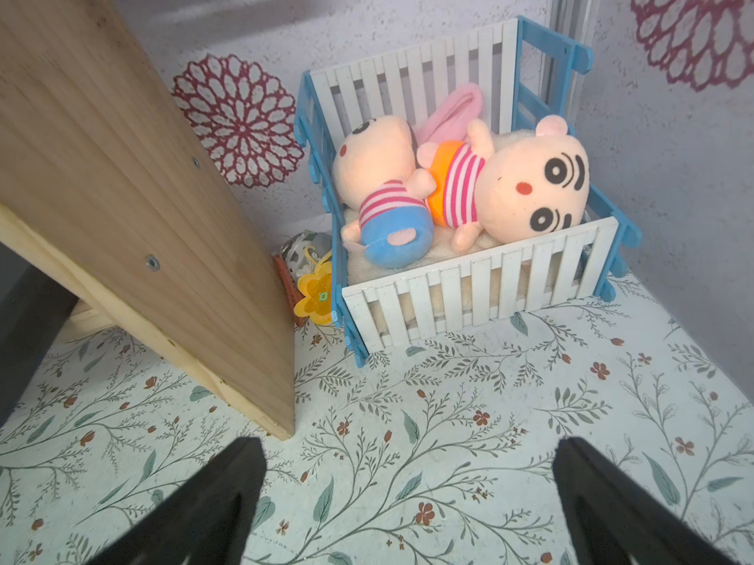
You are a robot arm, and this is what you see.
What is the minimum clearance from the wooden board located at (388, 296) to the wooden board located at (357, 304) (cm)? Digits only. 1.2
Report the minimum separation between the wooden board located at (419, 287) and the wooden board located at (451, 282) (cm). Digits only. 1.2
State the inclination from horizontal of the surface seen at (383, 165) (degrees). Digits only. 50
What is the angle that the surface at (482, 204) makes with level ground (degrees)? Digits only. 77
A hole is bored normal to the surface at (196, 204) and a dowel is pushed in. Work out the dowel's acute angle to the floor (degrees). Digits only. 1
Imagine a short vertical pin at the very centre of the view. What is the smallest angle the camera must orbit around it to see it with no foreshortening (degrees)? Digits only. 46
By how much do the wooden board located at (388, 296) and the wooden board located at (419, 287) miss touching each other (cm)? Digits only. 1.2
